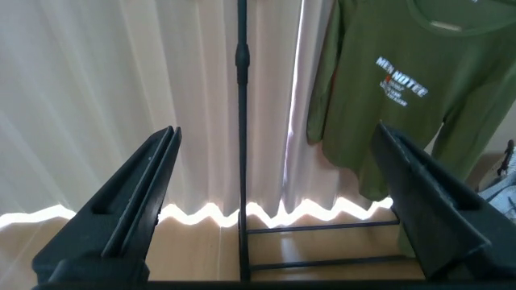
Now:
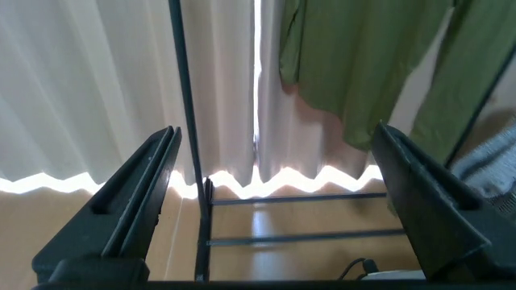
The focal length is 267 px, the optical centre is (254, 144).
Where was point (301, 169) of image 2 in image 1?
[319, 201]
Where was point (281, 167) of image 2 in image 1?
[302, 200]
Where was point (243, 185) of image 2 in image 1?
[271, 216]
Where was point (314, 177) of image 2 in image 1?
[330, 208]
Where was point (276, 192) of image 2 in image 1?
[298, 221]
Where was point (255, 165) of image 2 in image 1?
[281, 199]
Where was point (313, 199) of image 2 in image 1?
[330, 227]
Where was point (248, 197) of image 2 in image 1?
[275, 226]
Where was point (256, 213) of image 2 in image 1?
[284, 240]
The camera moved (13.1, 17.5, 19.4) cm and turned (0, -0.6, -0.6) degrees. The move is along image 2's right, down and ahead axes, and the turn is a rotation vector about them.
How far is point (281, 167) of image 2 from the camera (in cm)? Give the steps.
In image 1: (302, 200)
Lens distortion: small
Corrected for the turn = (302, 200) rotated by (0, 0.6, 0.6) degrees = (304, 201)
Shift in y = 201 - 167 = 34 px
Pixels from centre = 201 - 144 = 57 px
Depth = (focal length × move down - pixels from centre × move ahead) / shift = (267 × 17.5 - 57 × 19.4) / 34 = (4672.5 - 1105.8) / 34 = 3566.7 / 34 = 104.9 cm
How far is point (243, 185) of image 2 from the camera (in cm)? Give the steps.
In image 1: (271, 216)
Lens distortion: small
Corrected for the turn = (271, 216) rotated by (0, 0.6, 0.6) degrees = (273, 216)
Shift in y = 216 - 185 = 31 px
Pixels from centre = 216 - 144 = 72 px
Depth = (focal length × move down - pixels from centre × move ahead) / shift = (267 × 17.5 - 72 × 19.4) / 31 = (4672.5 - 1396.8) / 31 = 3275.7 / 31 = 105.7 cm
